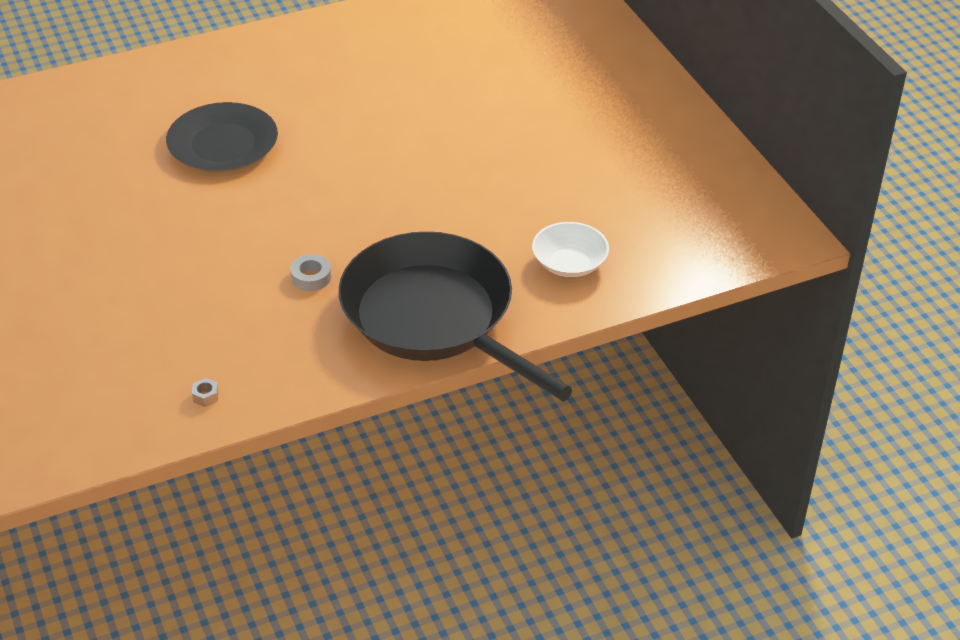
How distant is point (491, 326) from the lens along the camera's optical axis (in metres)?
2.242

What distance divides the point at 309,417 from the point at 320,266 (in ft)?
0.919

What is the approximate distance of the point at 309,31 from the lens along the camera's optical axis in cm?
281.6

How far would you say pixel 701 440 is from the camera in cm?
303.0

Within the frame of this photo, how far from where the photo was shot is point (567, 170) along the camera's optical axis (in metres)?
2.554

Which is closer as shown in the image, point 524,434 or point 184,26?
point 524,434

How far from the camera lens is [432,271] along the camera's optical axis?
2381 millimetres

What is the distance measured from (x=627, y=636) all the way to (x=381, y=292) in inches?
30.30

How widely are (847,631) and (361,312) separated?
1016 millimetres

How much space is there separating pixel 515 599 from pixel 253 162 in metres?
0.847

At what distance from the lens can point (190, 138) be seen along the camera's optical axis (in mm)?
2594

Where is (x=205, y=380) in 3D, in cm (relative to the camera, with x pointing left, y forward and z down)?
(36.4, 220.4, 8.0)

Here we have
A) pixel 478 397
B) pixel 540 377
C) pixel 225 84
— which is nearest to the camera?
pixel 540 377

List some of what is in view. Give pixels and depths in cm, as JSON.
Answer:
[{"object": "bowl", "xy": [570, 248], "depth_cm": 241.9}, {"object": "pan", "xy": [434, 301], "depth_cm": 233.6}]

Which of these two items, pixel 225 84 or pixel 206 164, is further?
pixel 225 84

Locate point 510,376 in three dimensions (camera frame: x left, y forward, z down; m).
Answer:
(-0.058, 3.142, 0.107)

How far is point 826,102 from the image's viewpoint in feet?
7.764

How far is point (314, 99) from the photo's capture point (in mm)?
2679
